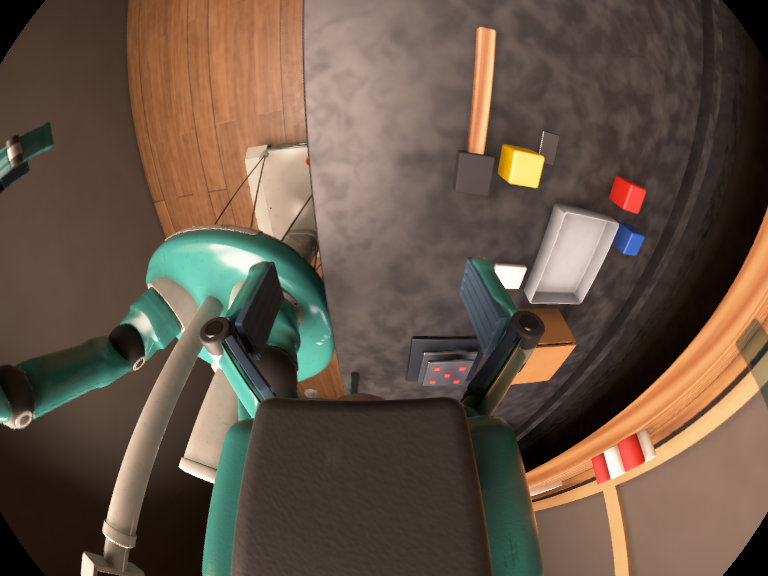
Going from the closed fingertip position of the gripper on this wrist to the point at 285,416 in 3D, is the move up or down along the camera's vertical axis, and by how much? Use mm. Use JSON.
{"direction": "down", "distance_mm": 24}

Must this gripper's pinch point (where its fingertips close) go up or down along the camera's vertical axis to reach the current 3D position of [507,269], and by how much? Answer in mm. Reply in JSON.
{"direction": "up", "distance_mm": 25}

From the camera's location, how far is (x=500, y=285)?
11.2 centimetres

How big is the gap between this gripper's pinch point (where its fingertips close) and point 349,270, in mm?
306

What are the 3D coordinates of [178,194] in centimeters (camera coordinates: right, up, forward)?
(-123.2, 56.0, 120.6)

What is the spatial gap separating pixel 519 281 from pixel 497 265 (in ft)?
0.195

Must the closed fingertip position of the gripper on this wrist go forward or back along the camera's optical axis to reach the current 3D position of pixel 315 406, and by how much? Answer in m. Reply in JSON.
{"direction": "back", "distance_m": 0.102}

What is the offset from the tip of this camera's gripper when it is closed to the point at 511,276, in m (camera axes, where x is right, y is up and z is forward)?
(0.225, 0.014, 0.287)

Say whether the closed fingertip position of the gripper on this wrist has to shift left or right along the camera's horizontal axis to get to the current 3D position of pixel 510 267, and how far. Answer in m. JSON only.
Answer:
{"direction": "right", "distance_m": 0.217}

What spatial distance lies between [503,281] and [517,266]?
0.036 m

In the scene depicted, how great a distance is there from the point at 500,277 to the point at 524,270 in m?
0.045

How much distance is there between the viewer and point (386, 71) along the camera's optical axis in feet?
0.804

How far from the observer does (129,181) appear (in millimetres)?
973

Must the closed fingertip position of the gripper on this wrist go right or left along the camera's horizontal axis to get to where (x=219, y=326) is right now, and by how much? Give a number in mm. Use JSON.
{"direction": "left", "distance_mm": 57}

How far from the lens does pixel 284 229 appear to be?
1141 mm

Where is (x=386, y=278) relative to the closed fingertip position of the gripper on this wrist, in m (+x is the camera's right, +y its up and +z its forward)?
(0.011, 0.010, 0.310)

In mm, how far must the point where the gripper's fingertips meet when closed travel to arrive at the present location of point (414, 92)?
265

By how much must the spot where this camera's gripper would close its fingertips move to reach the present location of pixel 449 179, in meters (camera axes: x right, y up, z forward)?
(0.095, 0.141, 0.198)

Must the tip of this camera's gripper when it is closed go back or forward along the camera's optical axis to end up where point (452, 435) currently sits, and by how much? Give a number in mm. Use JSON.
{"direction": "back", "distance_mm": 105}

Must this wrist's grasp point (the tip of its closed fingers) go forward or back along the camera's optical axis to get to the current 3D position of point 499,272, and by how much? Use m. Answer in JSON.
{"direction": "forward", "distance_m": 0.282}
